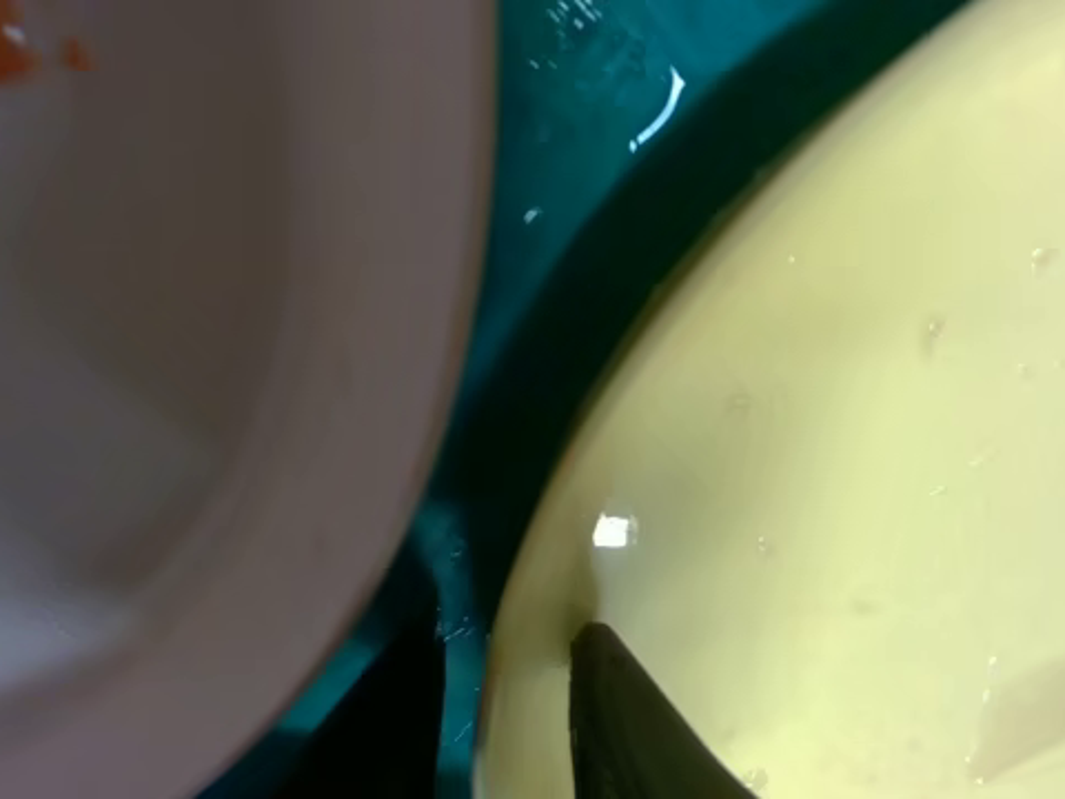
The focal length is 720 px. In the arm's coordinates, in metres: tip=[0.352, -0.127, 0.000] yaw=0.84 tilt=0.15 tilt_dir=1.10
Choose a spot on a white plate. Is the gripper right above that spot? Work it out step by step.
White plate: at (136, 240)
Where the gripper would land: (500, 656)
Offset right in the image ~ -0.037 m
Offset up in the image ~ 0.054 m
Image right, in the arm's axes = (cos(yaw), sin(yaw)) = (cos(0.84), sin(0.84)) = (0.667, 0.745)
Image up, in the arm's axes = (-sin(yaw), cos(yaw)) = (-0.745, 0.667)
Move = offset right * image right + offset up * image up = -0.037 * (0.667, 0.745) + 0.054 * (-0.745, 0.667) = (-0.065, 0.008) m
Goal = tip + move = (0.352, -0.127) + (-0.065, 0.008) = (0.287, -0.119) m
Length of the move = sqrt((-0.065)**2 + 0.008**2) = 0.065 m
Lined up (within 0.02 m)? 0.065 >= 0.02, so no
